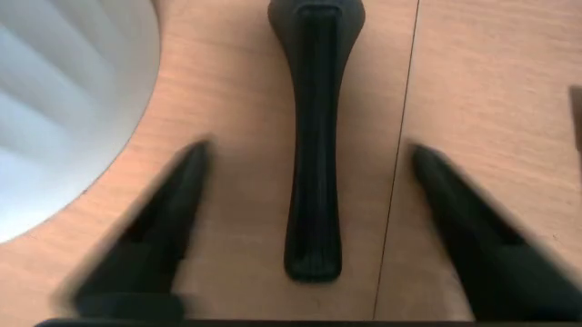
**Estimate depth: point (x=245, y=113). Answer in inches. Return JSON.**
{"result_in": 6.4}

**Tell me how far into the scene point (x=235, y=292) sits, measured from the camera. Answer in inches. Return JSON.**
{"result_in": 5.4}

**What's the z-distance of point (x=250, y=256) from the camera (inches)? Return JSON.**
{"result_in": 5.6}

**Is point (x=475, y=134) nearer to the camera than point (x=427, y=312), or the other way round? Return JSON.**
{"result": "point (x=427, y=312)"}

